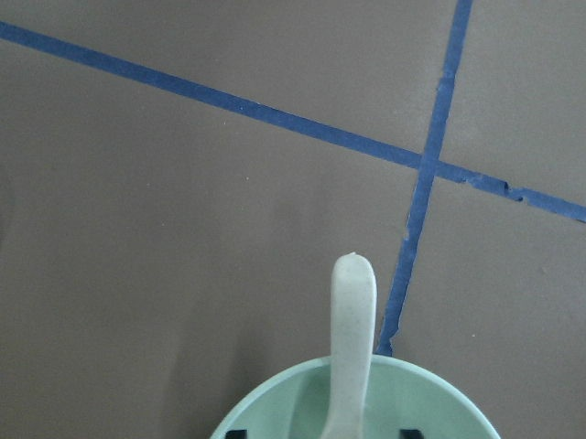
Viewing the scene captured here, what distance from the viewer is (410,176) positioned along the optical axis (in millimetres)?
247

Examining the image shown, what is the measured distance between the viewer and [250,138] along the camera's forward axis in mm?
244

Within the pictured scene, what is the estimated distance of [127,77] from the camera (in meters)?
0.245

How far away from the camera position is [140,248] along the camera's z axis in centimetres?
22.8

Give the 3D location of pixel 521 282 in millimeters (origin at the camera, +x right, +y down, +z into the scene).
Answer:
(130, 34, 242)

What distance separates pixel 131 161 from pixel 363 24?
6.36 inches

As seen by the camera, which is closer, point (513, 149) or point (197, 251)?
point (197, 251)

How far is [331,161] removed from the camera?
24.5cm

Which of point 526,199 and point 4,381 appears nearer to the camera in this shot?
point 4,381

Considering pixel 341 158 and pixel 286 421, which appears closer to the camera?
pixel 286 421

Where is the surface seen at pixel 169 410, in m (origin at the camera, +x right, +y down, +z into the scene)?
(-0.062, 0.095, 0.215)

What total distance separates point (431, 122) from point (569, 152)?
87 millimetres

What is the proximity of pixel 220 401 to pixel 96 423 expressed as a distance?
2.42 inches

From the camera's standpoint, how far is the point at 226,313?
22.6 centimetres

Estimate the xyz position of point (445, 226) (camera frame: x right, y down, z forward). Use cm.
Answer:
(8.7, 0.2, 24.4)

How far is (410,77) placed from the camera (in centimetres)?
25.9

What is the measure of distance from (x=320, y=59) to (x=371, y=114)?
45 mm

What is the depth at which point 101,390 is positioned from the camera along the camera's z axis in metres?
0.214

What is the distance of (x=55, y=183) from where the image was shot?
231mm

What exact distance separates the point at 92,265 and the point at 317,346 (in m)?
0.126
